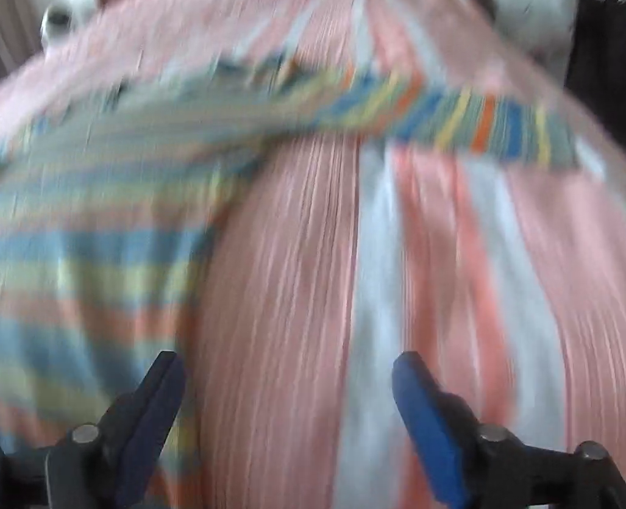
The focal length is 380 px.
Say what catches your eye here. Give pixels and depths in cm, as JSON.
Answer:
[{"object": "shirt", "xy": [56, 238], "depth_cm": 22.9}]

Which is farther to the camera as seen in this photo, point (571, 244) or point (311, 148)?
point (311, 148)

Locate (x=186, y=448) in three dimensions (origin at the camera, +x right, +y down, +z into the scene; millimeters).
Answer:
(-54, 84, 140)

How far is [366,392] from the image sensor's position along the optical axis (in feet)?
0.489

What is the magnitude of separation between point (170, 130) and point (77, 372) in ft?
0.790

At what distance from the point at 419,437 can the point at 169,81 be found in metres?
0.500

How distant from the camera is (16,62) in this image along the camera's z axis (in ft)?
5.285

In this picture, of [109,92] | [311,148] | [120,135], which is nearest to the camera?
[311,148]

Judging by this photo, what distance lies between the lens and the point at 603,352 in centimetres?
13.7

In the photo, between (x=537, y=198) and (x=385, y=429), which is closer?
(x=385, y=429)

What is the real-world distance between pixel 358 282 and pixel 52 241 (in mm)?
218

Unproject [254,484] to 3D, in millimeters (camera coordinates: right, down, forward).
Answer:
(-23, 95, 132)

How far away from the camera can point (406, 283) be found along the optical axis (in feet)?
0.609

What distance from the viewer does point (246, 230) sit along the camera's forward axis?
0.732 feet

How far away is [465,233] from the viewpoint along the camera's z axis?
207 mm

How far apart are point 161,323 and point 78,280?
7.5cm

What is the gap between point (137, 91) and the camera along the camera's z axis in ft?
1.429

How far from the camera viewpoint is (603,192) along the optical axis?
0.666ft
